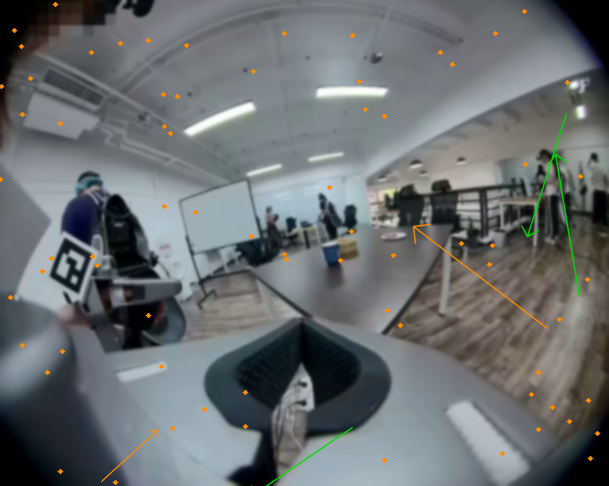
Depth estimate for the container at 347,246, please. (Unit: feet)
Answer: 2.8 ft.
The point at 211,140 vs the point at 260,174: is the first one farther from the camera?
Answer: No.
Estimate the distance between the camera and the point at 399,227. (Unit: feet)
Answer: 4.0 ft.
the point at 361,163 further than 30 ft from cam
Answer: No.
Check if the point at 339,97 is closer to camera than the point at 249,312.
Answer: No.
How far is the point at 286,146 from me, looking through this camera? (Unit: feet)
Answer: 16.7 ft.
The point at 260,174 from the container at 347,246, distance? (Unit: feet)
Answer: 20.4 ft.
